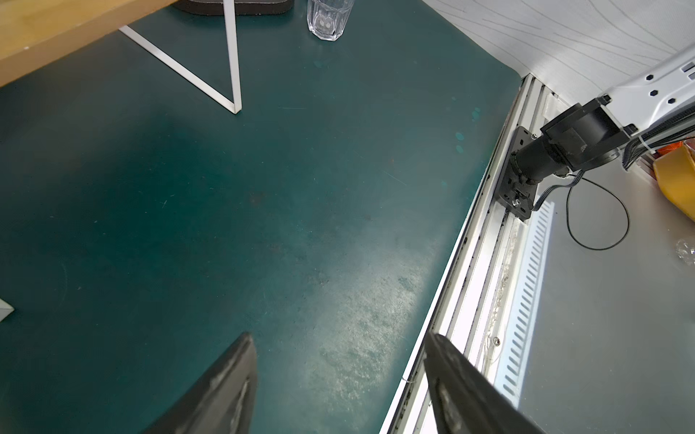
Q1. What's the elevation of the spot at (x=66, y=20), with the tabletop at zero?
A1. 16.3cm.

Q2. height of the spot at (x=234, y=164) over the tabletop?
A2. 0.0cm.

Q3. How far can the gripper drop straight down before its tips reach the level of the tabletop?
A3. 18.9cm.

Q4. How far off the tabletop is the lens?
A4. 29.2cm.

